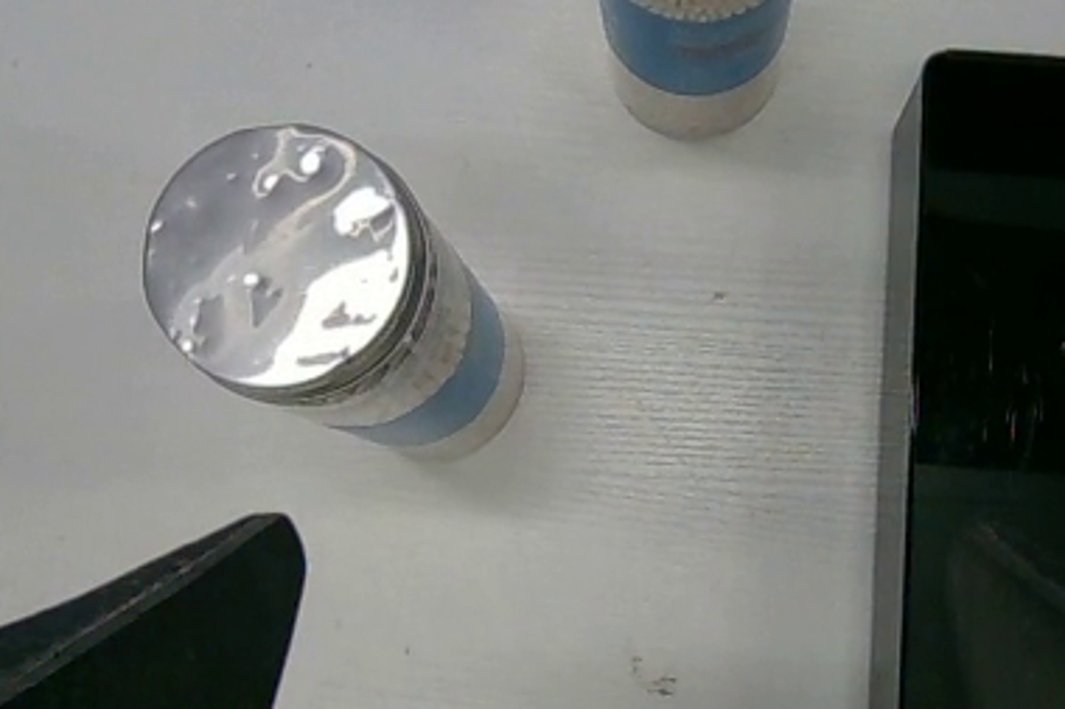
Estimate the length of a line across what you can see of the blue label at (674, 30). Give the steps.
True span ≈ 5.1 cm
Opposite edges: (605, 30), (782, 32)
Span in pixels = √((782 − 605)² + (32 − 30)²) = 177 px
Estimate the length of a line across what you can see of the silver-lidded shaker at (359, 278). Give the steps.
True span ≈ 5.2 cm
Opposite edges: (243, 395), (424, 214)
Span in pixels = √((424 − 243)² + (395 − 214)²) = 256 px
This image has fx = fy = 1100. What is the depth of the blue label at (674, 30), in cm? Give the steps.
Distance from the camera = focal length × true span / span in pixels = 1100 × 5.1 / 177 = 31.7 cm
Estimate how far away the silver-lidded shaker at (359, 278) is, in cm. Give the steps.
Distance from the camera = focal length × true span / span in pixels = 1100 × 5.2 / 256 = 22.3 cm
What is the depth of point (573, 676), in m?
0.356
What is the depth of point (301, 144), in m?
0.224
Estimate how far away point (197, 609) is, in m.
0.117
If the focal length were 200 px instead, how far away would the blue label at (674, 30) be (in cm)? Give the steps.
Distance from the camera = focal length × true span / span in pixels = 200 × 5.1 / 177 = 5.8 cm
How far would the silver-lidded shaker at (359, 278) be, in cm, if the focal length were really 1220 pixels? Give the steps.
Distance from the camera = focal length × true span / span in pixels = 1220 × 5.2 / 256 = 24.8 cm
